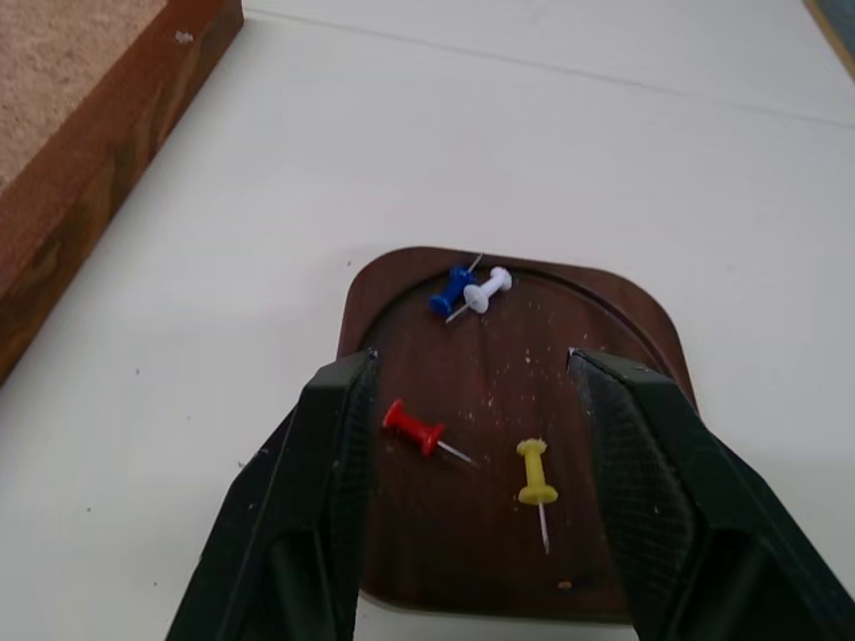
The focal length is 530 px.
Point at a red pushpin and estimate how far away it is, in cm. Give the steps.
Pixel: (425, 434)
Opposite edges: (388, 413), (475, 464)
Apparent size = sqrt((475 - 388)**2 + (464 - 413)**2) = 101 px
Physical size ~ 2.4 cm
Depth = focal length * physical size / apparent size = 530 * 2.4 / 101 = 12.6 cm
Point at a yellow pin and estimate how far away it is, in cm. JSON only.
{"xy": [536, 493], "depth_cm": 11.7}
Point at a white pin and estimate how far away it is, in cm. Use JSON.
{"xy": [476, 294], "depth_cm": 14.7}
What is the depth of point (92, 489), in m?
0.113
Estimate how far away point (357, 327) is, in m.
0.139
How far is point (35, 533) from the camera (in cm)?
10.7
